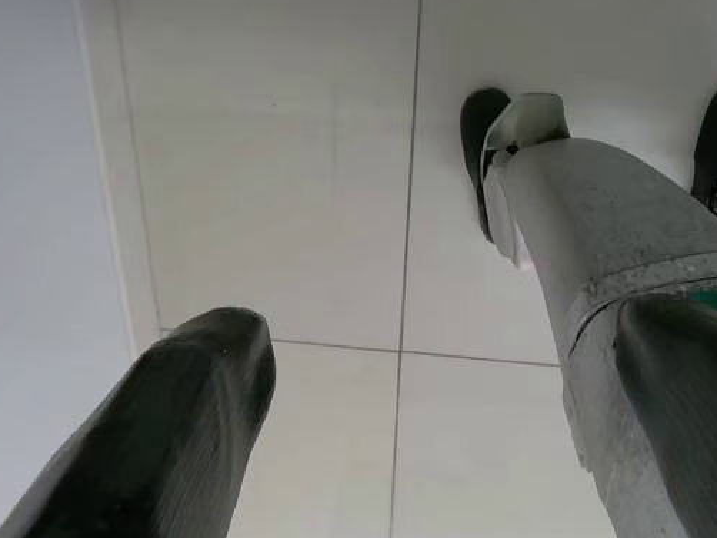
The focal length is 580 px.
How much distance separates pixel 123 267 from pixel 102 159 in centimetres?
14.8

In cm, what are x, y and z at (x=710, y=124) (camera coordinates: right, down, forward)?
(38.3, -15.7, 60.7)

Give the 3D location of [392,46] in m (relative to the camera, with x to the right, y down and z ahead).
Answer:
(0.037, -0.244, 0.638)

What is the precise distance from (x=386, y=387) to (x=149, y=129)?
18.06 inches

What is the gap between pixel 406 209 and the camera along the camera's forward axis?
705 mm

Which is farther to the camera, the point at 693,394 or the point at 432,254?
the point at 432,254

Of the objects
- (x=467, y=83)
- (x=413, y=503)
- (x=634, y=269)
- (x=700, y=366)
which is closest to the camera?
(x=700, y=366)

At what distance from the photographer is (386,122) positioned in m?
0.670

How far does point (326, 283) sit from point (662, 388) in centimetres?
69.3

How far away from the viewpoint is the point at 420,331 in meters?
0.772

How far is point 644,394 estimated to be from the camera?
8.8 centimetres

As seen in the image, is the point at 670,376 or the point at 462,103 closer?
the point at 670,376

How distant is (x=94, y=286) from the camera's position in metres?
0.739

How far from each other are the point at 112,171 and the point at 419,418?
0.522 meters

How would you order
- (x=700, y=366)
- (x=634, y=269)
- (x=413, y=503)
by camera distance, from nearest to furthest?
(x=700, y=366) → (x=634, y=269) → (x=413, y=503)

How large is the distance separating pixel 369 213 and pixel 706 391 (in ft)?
2.143

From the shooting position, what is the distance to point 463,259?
2.355ft

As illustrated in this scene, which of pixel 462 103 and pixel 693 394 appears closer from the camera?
pixel 693 394

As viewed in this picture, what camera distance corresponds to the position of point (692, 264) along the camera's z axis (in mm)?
166

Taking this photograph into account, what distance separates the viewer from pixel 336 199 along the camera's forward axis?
721mm

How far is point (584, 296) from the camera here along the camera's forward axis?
0.171 metres

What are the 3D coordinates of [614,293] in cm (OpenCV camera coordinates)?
(7.5, 0.7, 16.5)
